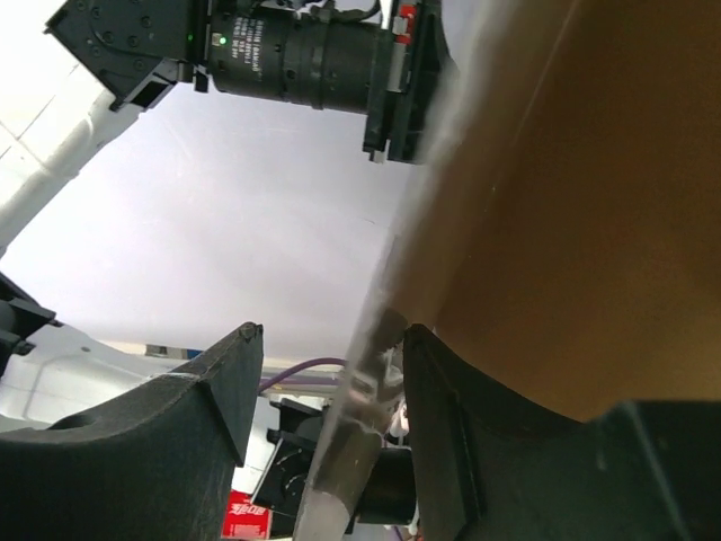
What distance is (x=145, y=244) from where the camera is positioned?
0.615 m

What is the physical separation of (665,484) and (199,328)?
74.7cm

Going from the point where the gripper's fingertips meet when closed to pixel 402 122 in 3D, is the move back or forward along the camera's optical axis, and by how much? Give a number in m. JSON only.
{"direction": "forward", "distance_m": 0.166}

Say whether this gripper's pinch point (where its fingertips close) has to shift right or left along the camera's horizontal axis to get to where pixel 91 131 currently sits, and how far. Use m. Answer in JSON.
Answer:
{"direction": "left", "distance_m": 0.166}

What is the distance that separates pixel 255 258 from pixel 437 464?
1.890 ft

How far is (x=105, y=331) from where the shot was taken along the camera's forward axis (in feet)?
2.364

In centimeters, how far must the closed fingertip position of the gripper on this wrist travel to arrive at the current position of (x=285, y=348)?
64.2

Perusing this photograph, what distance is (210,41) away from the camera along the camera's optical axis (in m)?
0.302

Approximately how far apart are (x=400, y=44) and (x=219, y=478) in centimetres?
25.6

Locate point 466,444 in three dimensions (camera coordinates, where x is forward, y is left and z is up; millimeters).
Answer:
(69, -15, -25)

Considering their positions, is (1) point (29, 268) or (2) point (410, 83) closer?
(2) point (410, 83)

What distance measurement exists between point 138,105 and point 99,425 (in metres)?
0.307

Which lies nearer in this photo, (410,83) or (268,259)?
(410,83)

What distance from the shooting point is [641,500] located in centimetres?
3.3

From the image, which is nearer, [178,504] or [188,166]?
[178,504]

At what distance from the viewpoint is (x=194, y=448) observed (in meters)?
0.081

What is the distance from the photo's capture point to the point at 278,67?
0.996 ft

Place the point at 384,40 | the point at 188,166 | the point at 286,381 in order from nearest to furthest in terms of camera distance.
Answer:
the point at 384,40 → the point at 188,166 → the point at 286,381

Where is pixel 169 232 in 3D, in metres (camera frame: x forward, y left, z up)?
(0.606, 0.238, 0.047)

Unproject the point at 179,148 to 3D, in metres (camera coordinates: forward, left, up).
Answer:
(0.530, 0.197, 0.133)

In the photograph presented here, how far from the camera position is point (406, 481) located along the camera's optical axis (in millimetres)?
392

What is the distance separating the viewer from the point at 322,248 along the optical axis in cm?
63.4

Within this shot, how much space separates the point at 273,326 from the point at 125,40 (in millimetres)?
495

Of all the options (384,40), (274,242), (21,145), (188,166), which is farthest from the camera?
(274,242)

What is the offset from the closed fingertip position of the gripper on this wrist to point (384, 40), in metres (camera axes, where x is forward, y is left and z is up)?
(0.128, -0.023, 0.150)

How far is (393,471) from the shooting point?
0.395 meters

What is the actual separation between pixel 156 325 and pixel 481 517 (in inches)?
28.68
